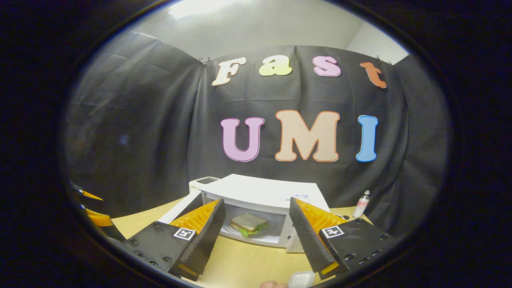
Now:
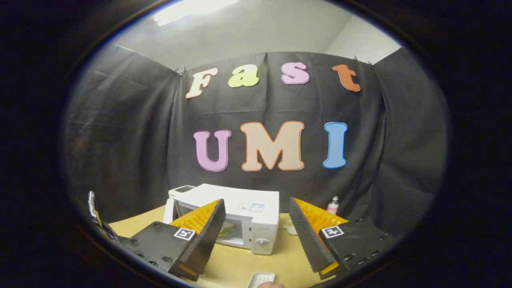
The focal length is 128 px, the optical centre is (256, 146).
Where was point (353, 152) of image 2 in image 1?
[382, 146]
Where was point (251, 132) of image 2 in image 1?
[286, 120]
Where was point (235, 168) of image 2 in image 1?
[266, 158]
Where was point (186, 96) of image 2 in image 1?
[212, 83]
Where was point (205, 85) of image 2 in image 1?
[233, 73]
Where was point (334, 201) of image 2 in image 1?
[366, 195]
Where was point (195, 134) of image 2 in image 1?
[223, 122]
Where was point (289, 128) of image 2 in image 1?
[324, 118]
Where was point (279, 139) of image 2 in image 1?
[315, 128]
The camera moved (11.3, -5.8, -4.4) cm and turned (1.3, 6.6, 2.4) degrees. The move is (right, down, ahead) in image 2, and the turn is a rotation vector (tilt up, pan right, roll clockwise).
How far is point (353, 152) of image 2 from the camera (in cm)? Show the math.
In image 1: (382, 146)
Lens distortion: too large to triangulate
Depth by eye ≈ 63.4 cm
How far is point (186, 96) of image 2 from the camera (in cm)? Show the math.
In image 1: (212, 83)
Lens distortion: too large to triangulate
Depth by eye ≈ 90.1 cm
